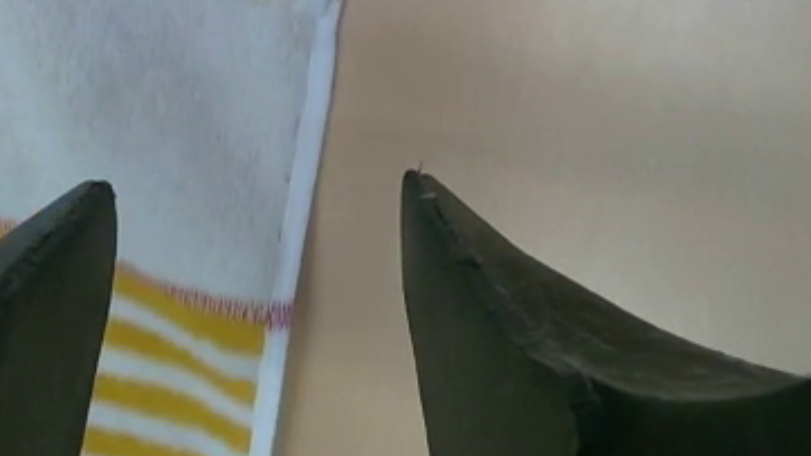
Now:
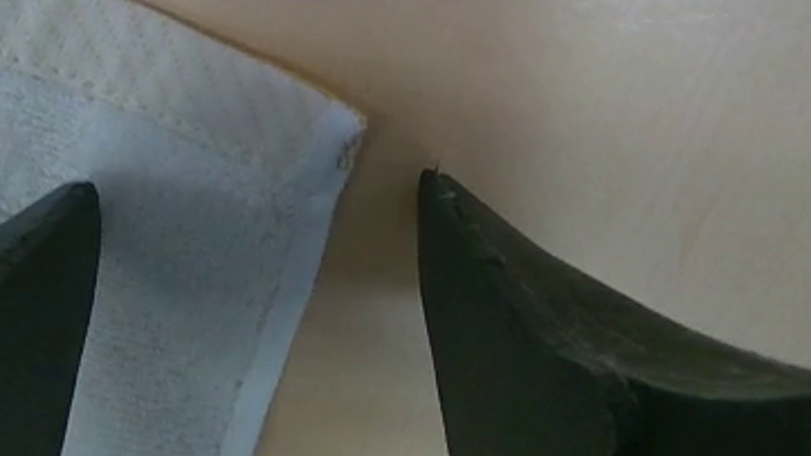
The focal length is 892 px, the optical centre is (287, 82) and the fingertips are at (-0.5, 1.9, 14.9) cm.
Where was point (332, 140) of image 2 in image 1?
out of view
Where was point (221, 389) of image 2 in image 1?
[275, 183]
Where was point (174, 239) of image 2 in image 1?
[224, 66]
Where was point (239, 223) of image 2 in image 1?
[268, 48]
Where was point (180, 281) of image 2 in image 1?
[233, 99]
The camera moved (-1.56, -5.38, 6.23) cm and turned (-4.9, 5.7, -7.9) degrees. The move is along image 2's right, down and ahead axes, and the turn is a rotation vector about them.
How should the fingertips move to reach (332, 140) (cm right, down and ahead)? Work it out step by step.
Match in image 1: out of view, so can't triangulate
Estimated depth ≈ 15.0 cm
Right of the camera = (x − centre x) × depth / focal length = (332 − 287) × 15.0 / 892 = 0.8 cm
Down from the camera = (y − centre y) × depth / focal length = (140 − 82) × 15.0 / 892 = 1.0 cm
From the fingertips = (right, down, depth) − fingertips = (0.8, 1.0, 15.0) − (-0.5, 1.9, 14.9) = (1.3, -0.9, 0.1) cm
If I closed now, would that point be between the fingertips? maybe
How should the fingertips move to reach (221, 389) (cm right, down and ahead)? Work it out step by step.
Match in image 1: (275, 183)
Lens distortion: small
With the camera's turn undone = (275, 183) rotated by (4.9, -5.7, 7.9) degrees = (178, 98)
Shift in y = 98 − 389 = -291 px
Pixels from centre = 98 − 82 = 16 px
Depth = (focal length × move down − pixels from centre × move ahead) / shift = (892 × (-5.38) − 16 × 6.23) / (-291) = (-4798.96 − 99.68) / (-291) = -4898.64 / (-291) = 16.8 cm
Right of the camera = (x − centre x) × depth / focal length = (221 − 287) × 16.8 / 892 = -1.2 cm
Down from the camera = (y − centre y) × depth / focal length = (389 − 82) × 16.8 / 892 = 5.8 cm
From the fingertips = (right, down, depth) − fingertips = (-1.2, 5.8, 16.8) − (-0.5, 1.9, 14.9) = (-0.7, 3.9, 1.9) cm
If I closed now, would that point be between the fingertips? no
